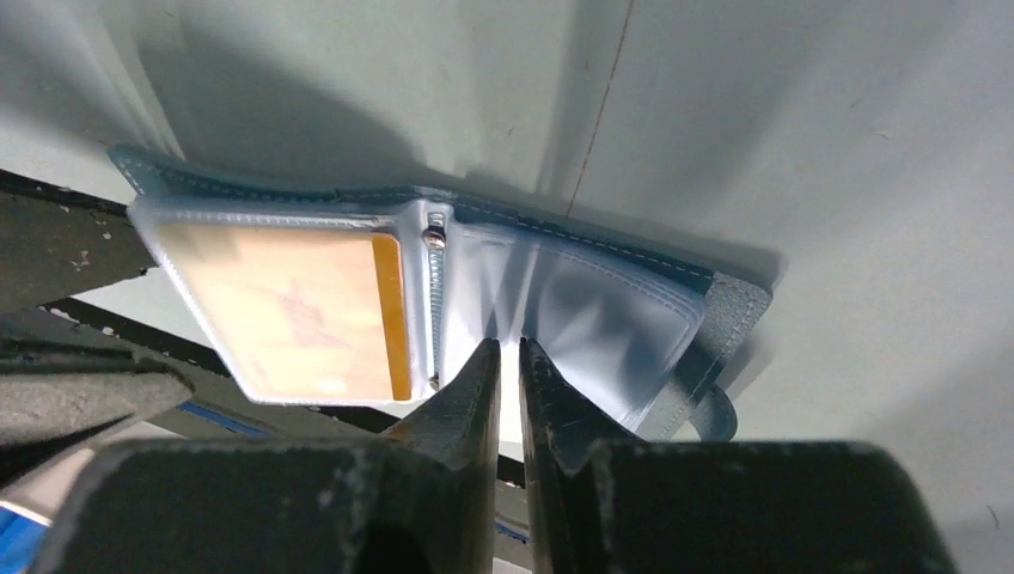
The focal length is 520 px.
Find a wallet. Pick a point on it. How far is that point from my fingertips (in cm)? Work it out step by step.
Where the fingertips would meet: pixel (509, 348), depth ~ 14.9 cm
Wallet: pixel (349, 286), depth ~ 13.2 cm
Ahead = object depth - fingertip depth = 13.2 - 14.9 = -1.7 cm
Right of the fingertips ~ -4.1 cm
Down from the fingertips ~ -1.8 cm
Distance = sqrt(ahead**2 + right**2 + down**2) = sqrt((-1.7)**2 + (-4.1)**2 + (-1.8)**2) = 4.8 cm
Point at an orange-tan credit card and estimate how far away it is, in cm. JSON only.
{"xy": [297, 289], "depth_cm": 13.3}
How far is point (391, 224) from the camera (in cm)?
11.8
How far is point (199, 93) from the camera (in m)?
0.12
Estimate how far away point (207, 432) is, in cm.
31.1
